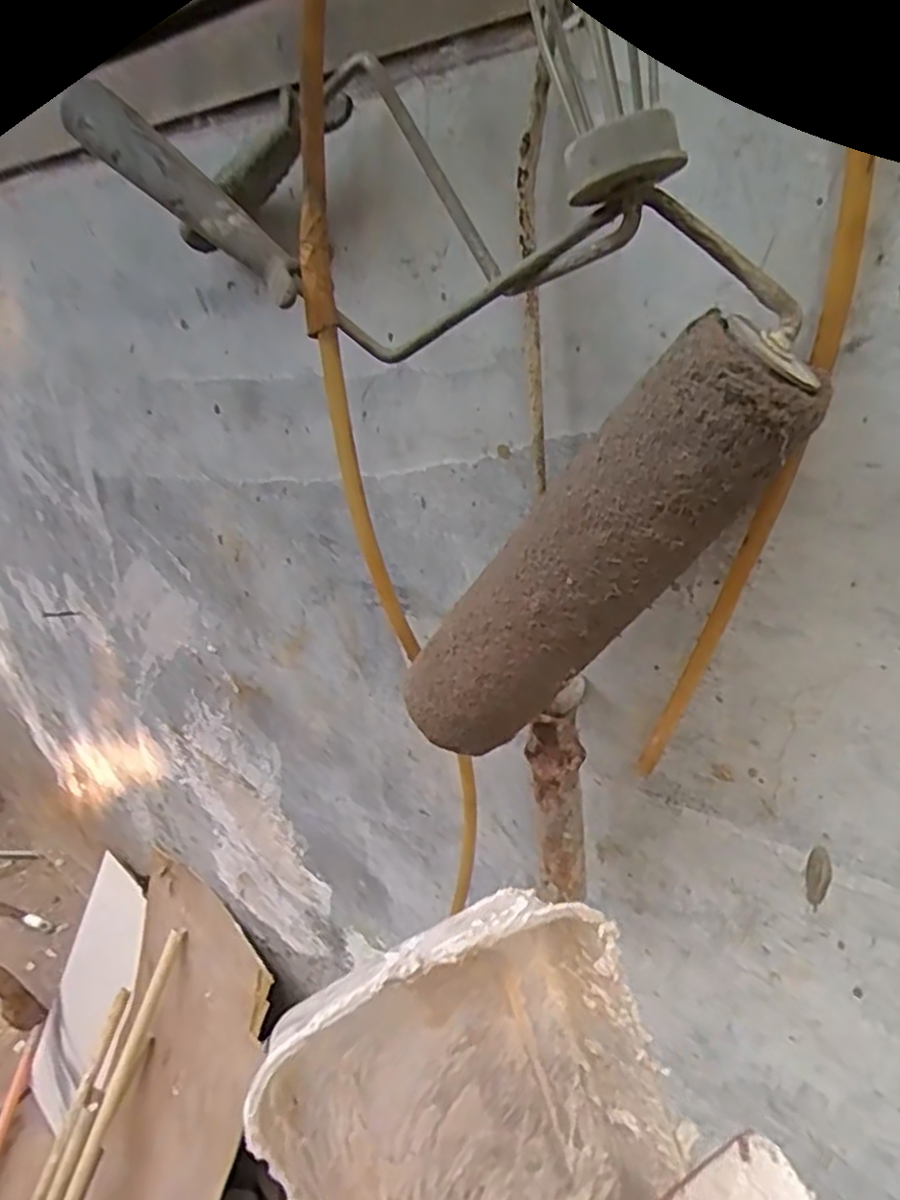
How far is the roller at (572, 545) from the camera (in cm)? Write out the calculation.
Endpoints: (83, 77), (477, 757)
Actual size ≈ 33.3 cm
Size in the image = √((477 - 83)² + (757 - 77)²) = 786 px
Focal length ≈ 720 px
Depth = focal length · actual size / size in the image = 720 · 33.3 / 786 = 30.5 cm
